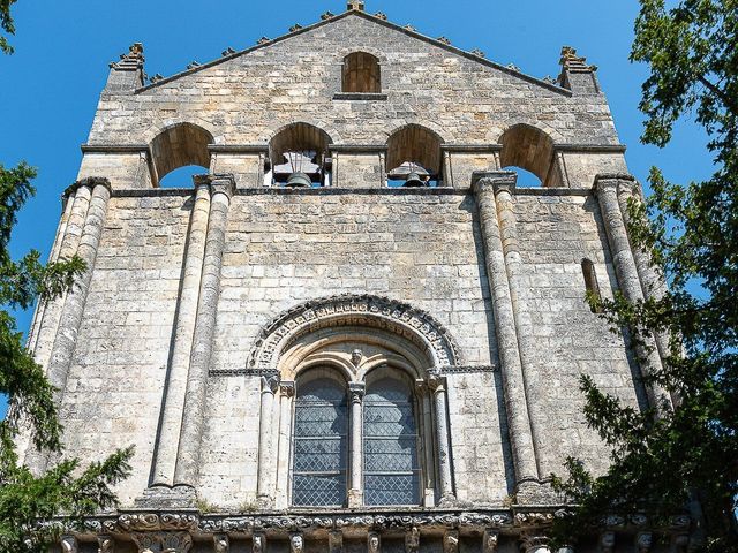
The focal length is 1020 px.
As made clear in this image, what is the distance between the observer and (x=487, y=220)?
16.5 metres

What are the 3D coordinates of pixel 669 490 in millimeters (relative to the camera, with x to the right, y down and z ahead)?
(3084, 2196, 10461)

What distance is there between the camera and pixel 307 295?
15641 mm

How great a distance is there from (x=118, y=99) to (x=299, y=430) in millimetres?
8549

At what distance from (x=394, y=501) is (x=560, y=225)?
19.1ft

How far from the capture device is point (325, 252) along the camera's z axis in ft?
53.8

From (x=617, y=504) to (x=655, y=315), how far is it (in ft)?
7.12

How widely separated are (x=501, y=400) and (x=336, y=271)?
3.55m

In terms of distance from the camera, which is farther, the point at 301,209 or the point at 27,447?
the point at 301,209

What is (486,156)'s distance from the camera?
18.6 m

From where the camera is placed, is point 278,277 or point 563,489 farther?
point 278,277

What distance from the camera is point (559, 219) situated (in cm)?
1705

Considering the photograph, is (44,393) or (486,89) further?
(486,89)

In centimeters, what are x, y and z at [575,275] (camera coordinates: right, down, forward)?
(325, -1, 1600)

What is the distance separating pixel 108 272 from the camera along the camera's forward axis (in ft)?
52.5

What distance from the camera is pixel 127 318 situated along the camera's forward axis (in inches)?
600

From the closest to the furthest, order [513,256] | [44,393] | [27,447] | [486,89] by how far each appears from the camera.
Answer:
[44,393] < [27,447] < [513,256] < [486,89]

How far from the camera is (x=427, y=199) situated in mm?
17391

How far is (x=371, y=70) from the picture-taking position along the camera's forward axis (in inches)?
840

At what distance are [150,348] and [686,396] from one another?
24.9 ft

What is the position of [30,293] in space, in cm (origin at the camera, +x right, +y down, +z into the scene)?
(-370, 18, 1114)

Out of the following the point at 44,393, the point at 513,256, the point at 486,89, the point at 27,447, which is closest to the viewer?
the point at 44,393

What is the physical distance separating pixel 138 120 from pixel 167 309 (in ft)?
17.6
